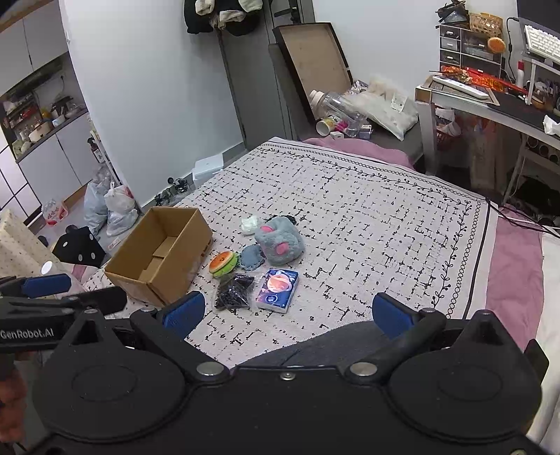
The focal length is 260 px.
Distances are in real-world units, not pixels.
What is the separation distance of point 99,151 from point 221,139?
0.883m

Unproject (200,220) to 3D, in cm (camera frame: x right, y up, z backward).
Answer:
(-17.8, 2.1, -51.2)

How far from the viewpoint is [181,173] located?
1603 millimetres

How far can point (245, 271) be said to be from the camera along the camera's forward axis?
1.598ft

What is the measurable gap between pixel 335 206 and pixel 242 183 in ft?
0.916

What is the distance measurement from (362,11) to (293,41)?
0.349 m

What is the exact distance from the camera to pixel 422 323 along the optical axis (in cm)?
7.6

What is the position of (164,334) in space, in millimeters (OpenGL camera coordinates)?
(-38, -32, -70)

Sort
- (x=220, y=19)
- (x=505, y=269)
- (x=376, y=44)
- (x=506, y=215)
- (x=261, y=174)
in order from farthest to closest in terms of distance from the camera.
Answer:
1. (x=220, y=19)
2. (x=376, y=44)
3. (x=261, y=174)
4. (x=506, y=215)
5. (x=505, y=269)

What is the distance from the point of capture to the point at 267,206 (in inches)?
24.42

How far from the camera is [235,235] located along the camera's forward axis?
22.39 inches

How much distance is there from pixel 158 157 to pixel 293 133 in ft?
2.801

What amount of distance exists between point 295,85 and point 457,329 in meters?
0.966

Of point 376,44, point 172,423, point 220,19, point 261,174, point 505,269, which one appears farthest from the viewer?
point 220,19

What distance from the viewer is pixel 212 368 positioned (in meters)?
0.056

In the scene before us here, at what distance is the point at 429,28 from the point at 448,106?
503 mm

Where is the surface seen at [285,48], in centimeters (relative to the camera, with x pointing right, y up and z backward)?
(-1.0, 65.4, -77.3)

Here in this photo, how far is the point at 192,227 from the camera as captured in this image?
0.489 metres

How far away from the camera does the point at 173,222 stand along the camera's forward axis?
1.841 feet

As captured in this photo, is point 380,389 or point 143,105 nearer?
point 380,389

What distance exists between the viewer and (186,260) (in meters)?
0.472

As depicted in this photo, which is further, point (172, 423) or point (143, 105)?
point (143, 105)

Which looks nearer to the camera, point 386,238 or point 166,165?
point 386,238
